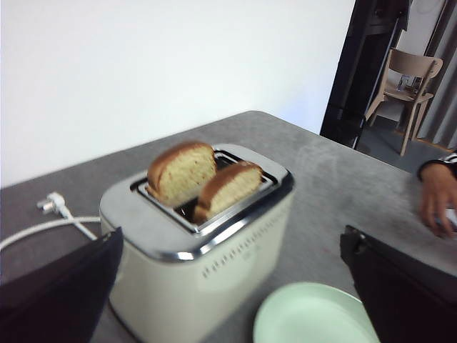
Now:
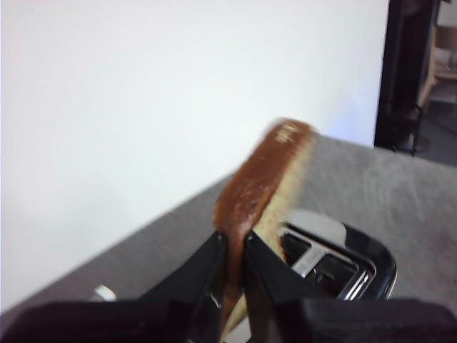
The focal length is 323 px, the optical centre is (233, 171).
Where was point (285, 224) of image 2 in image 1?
[221, 151]
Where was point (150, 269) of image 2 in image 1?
[99, 189]
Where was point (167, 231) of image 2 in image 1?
[119, 164]
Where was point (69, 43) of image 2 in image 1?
out of view
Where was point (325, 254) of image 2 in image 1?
hidden
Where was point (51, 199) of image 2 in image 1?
[16, 107]
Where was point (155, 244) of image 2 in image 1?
[106, 172]
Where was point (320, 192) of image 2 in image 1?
hidden
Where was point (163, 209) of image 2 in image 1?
[117, 146]
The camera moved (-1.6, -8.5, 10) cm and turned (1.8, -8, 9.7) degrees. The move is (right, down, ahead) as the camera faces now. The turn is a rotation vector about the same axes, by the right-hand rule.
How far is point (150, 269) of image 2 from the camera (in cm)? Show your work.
Match in image 1: (99, 189)
Lens distortion: small
Without the rotation = (99, 189) rotated by (-1.8, 8, -9.7) degrees = (154, 216)
Shift in y = 216 - 269 = -53 px
Pixels from centre = 216 - 171 = 45 px
Depth = (focal length * move down - pixels from centre * move ahead) / shift = (323 * (-8.5) - 45 * 10) / (-53) = (-2745.5 - 450) / (-53) = -3195.5 / (-53) = 60.3 cm
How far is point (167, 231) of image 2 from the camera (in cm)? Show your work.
Match in image 1: (119, 164)
Lens distortion: small
Without the rotation = (119, 164) rotated by (-1.8, 8, -9.7) degrees = (169, 189)
Shift in y = 189 - 231 = -42 px
Pixels from centre = 189 - 171 = 18 px
Depth = (focal length * move down - pixels from centre * move ahead) / shift = (323 * (-8.5) - 18 * 10) / (-42) = (-2745.5 - 180) / (-42) = -2925.5 / (-42) = 69.7 cm
